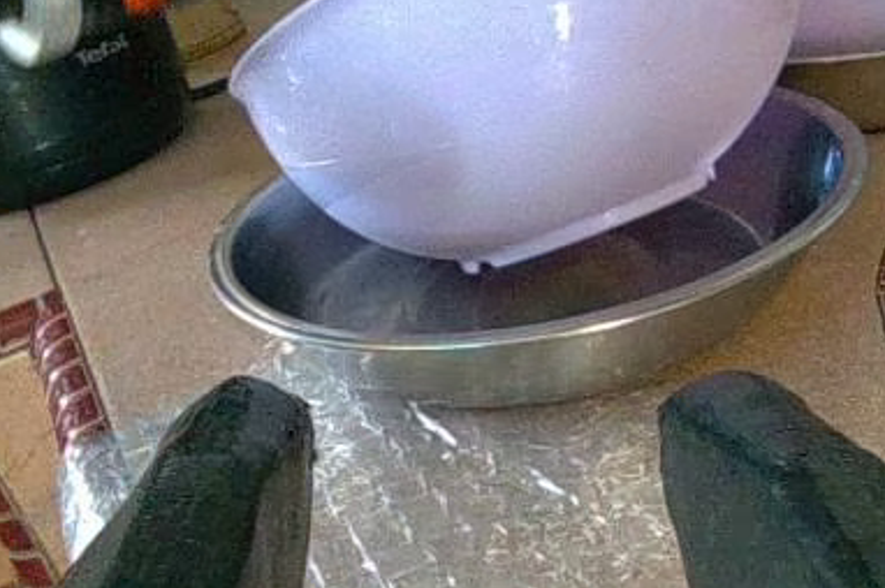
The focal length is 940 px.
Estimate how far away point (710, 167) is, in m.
0.211
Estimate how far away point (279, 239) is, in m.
0.264
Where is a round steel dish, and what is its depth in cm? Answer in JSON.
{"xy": [554, 299], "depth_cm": 24.1}
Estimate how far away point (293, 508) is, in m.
0.089
